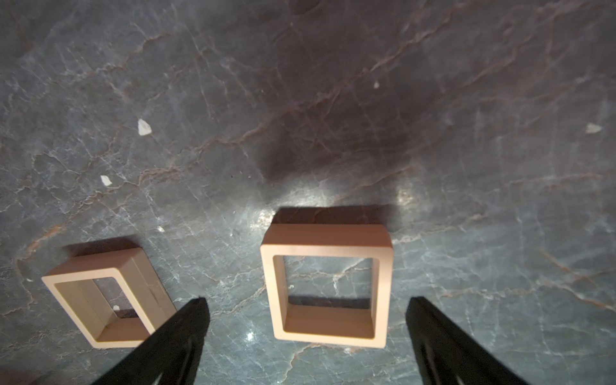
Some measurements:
Q: How wide is the pinkish-beige square windowed brooch box at pixel (306, 324) from the gripper's point of view? (Unit: cm) A rough figure will do. Don't use digits.
A: Seven centimetres
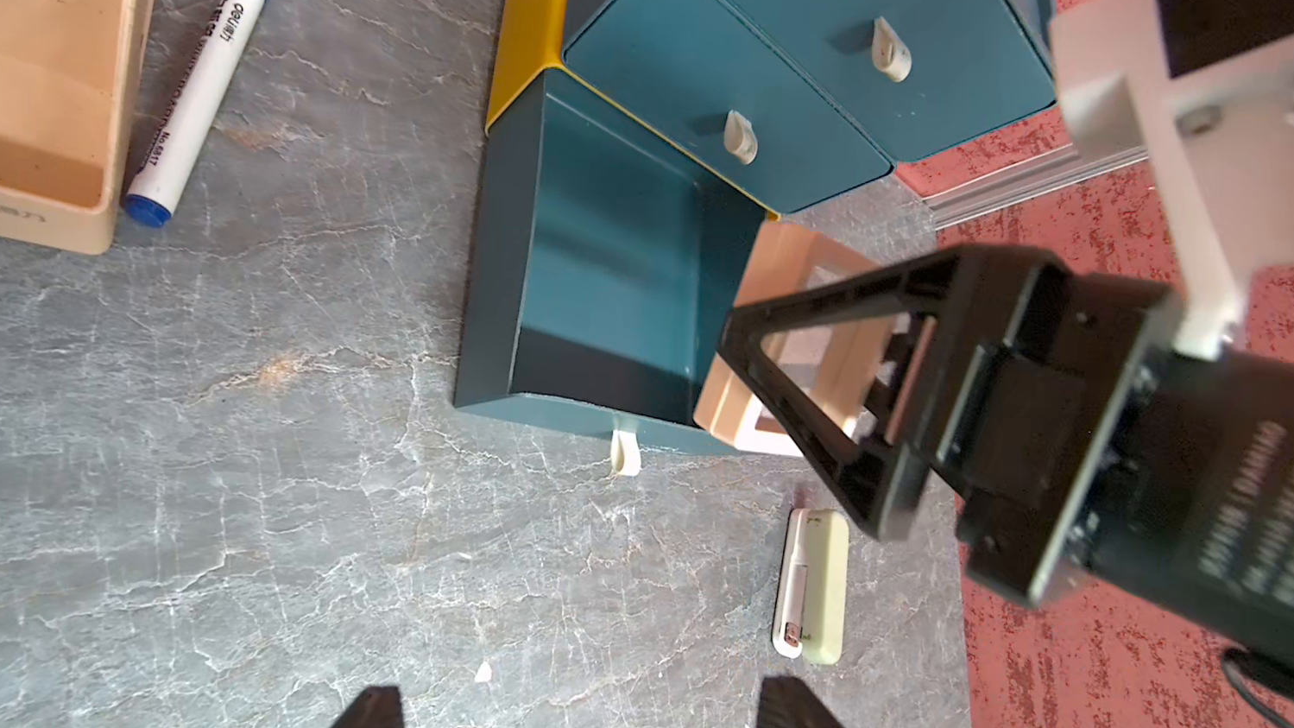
Q: How wide is the drawer at pixel (672, 53) from the gripper's point of view? (Unit: cm) A rough figure will do. Don't use digits.
A: Seven centimetres
